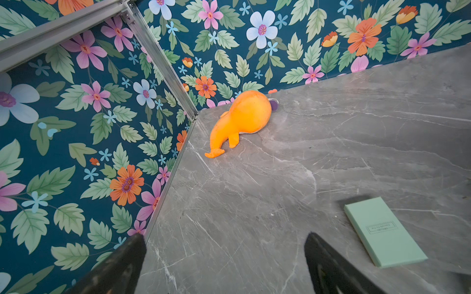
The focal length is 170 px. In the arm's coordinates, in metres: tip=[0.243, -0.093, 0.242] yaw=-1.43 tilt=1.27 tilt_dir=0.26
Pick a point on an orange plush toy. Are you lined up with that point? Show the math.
Orange plush toy: at (246, 118)
Where the gripper would land if lowered vertically: (282, 291)
Error right in the picture ≈ -0.011 m
Error up in the picture ≈ 0.332 m
Picture right, in the arm's axes = (cos(yaw), sin(yaw)) = (cos(-1.43), sin(-1.43)) = (0.140, -0.990)
Picture up, in the arm's axes = (-sin(yaw), cos(yaw)) = (0.990, 0.140)
Move = error right × picture right + error up × picture up = -0.011 × (0.140, -0.990) + 0.332 × (0.990, 0.140) = (0.327, 0.057) m
Target = tip + move = (0.243, -0.093) + (0.327, 0.057) = (0.570, -0.036) m
Distance to move = √(0.327² + 0.057²) = 0.332 m
Lined up (within 0.02 m)? 0.332 ≥ 0.02, so no
